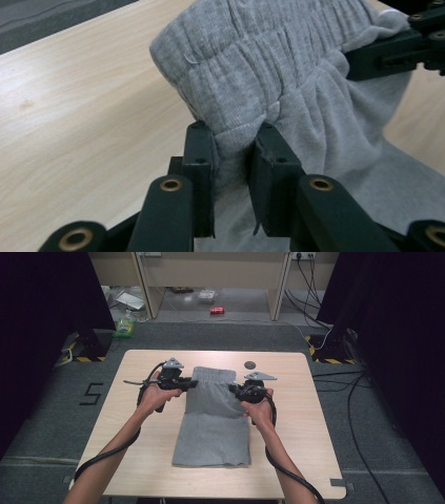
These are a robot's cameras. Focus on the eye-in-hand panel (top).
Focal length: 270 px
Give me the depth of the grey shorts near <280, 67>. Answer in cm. roughly 11.7 cm
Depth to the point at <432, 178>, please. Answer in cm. roughly 25.5 cm
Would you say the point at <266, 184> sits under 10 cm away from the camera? yep
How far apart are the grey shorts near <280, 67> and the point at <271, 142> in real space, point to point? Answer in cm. roughly 4.1 cm
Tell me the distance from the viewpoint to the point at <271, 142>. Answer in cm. roughly 9.1 cm
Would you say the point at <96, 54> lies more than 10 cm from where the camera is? yep
